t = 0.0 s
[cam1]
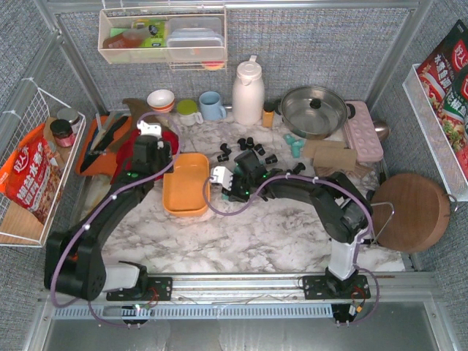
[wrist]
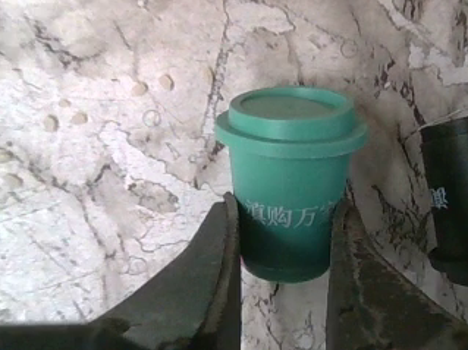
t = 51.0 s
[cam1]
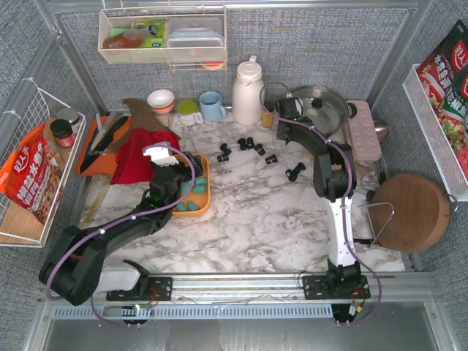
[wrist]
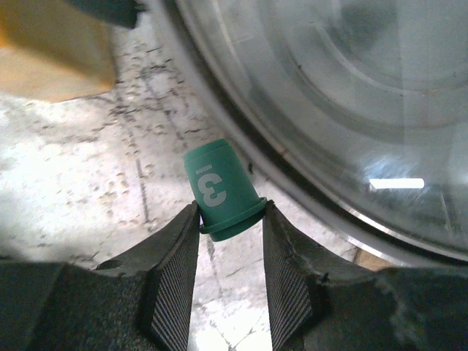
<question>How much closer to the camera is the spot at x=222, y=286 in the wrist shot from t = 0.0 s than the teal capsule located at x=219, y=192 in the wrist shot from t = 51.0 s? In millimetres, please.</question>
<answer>31</answer>
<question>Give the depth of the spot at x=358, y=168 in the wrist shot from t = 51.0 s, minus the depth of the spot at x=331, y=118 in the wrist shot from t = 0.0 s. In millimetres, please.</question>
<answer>43</answer>
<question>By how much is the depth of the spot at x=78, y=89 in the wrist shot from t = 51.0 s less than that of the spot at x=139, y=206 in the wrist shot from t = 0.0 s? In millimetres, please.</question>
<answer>27</answer>
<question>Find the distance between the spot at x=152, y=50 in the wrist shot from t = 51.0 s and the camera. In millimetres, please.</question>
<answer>158</answer>
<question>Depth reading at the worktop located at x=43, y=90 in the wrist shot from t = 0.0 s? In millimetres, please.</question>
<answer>161</answer>
